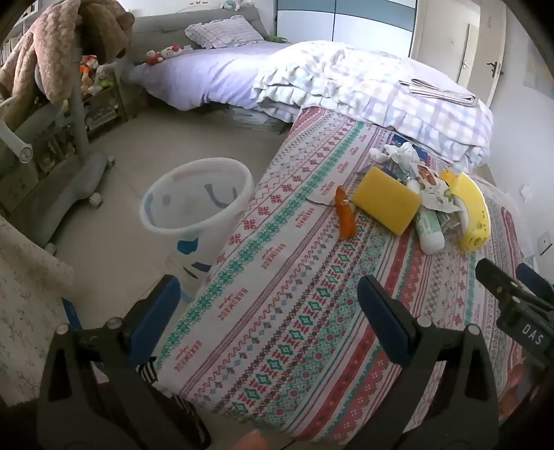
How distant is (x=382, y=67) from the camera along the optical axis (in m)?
0.398

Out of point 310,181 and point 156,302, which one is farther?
point 310,181

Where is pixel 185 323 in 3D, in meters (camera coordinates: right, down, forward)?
(-0.081, 0.103, 0.179)

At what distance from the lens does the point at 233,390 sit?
0.140 metres

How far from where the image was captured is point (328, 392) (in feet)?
0.457

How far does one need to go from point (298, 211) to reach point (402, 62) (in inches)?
23.09

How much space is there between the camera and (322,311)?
0.194 metres

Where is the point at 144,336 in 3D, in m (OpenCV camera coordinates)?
(-0.047, 0.045, 0.061)

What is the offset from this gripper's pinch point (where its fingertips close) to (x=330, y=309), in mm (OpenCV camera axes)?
(62, 57, 64)

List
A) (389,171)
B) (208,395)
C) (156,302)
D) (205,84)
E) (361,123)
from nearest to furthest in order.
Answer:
(156,302) < (208,395) < (389,171) < (361,123) < (205,84)

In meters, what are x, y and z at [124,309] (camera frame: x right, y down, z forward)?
(-0.399, 0.253, 0.450)

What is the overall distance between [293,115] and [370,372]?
66.8cm

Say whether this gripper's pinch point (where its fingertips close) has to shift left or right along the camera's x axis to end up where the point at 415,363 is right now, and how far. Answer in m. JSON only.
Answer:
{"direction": "right", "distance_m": 0.045}

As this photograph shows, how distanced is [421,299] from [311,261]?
0.489ft

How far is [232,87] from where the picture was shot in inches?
27.05

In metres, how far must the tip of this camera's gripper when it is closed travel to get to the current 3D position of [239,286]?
0.089

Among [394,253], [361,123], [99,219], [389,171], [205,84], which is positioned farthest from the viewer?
[205,84]

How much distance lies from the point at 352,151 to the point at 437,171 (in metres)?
0.218

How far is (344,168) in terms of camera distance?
341mm

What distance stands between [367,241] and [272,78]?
0.504 m

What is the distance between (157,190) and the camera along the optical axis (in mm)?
334

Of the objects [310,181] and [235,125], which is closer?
[310,181]

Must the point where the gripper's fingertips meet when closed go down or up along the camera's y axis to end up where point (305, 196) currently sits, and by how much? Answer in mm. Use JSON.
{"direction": "up", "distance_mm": 65}

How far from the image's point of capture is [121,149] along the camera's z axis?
3.131 ft

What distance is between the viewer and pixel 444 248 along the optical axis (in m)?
0.239

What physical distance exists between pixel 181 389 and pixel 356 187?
348 millimetres
